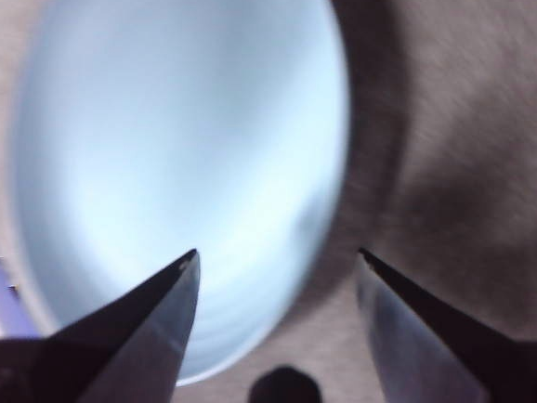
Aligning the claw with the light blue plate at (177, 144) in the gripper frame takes 5 centimeters left and 2 centimeters up.
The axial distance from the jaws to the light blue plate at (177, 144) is 7 centimeters.
